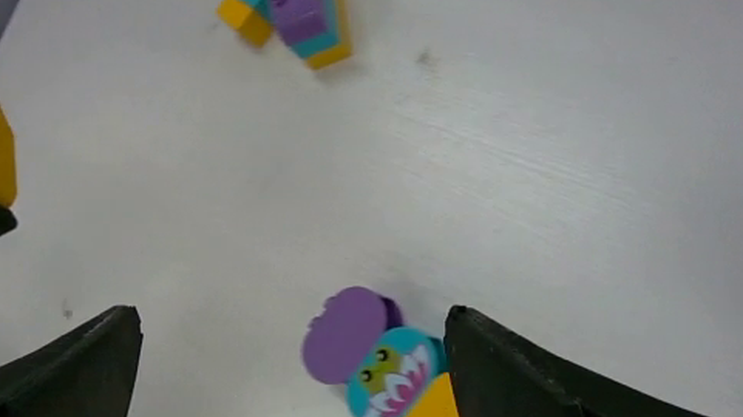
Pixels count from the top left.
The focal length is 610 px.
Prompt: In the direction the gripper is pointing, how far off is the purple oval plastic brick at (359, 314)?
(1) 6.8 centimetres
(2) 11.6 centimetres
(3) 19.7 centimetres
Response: (2)

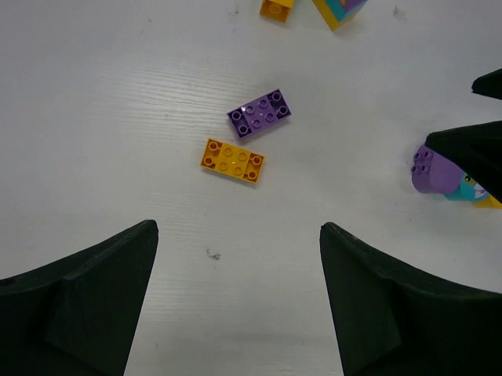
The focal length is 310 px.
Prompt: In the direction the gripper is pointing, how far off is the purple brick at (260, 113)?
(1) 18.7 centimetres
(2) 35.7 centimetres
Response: (1)

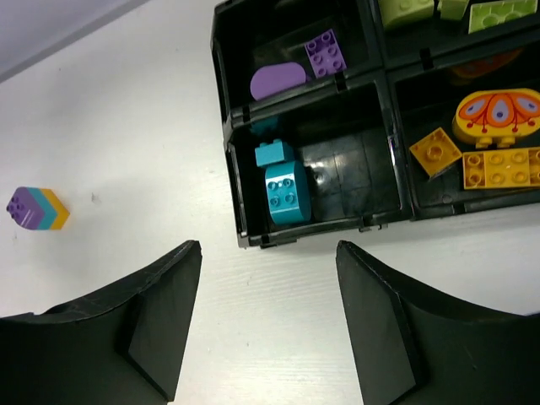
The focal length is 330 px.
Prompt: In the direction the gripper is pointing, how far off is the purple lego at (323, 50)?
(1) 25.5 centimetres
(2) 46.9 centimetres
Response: (1)

